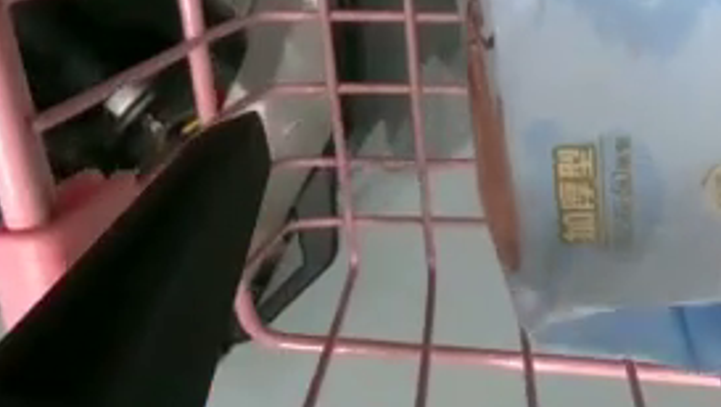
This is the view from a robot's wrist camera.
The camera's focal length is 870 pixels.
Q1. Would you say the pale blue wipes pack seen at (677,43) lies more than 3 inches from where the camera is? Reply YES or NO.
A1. YES

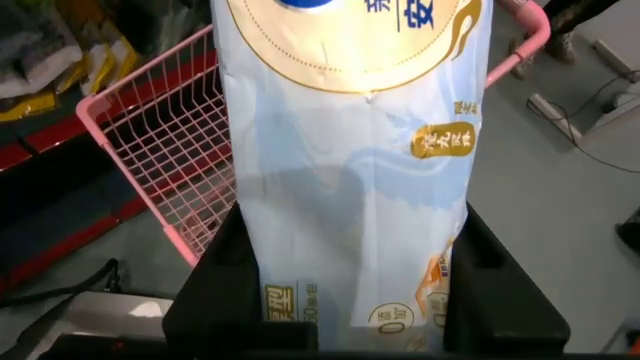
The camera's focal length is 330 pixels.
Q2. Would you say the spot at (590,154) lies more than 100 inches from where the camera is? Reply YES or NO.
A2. NO

